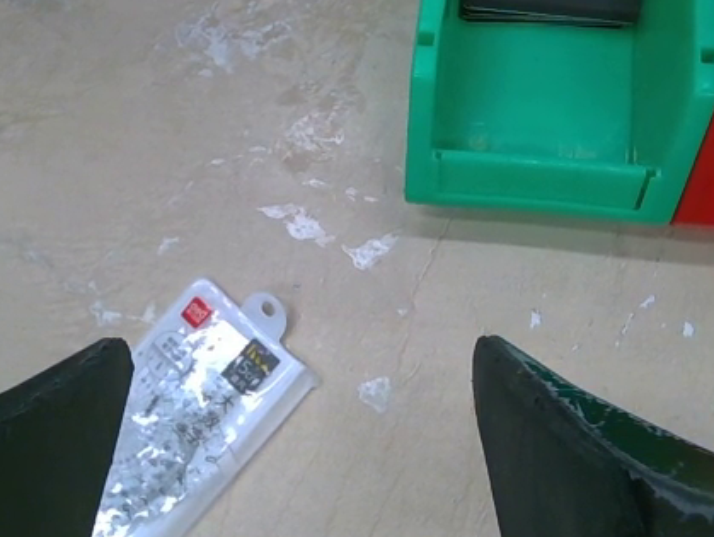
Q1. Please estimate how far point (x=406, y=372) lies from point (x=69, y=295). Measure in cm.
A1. about 18.2cm

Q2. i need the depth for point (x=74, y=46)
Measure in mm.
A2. about 374mm

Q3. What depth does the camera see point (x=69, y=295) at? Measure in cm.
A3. about 34.8cm

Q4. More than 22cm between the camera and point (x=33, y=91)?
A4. yes

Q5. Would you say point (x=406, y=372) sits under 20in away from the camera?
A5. yes

